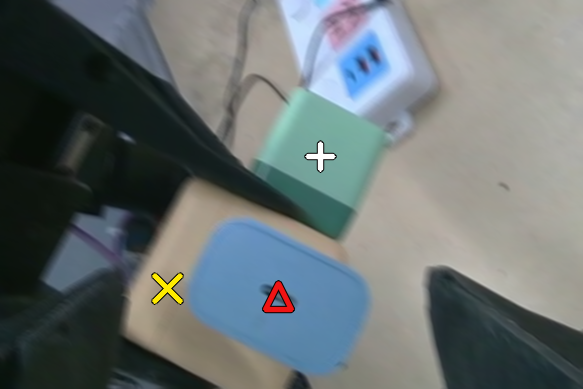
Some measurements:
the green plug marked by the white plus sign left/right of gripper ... Right.
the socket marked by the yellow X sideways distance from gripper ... Left 3.3 cm.
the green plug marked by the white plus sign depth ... 21.0 cm.
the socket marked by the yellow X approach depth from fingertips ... 1.0 cm.
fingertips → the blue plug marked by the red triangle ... 1.0 cm.
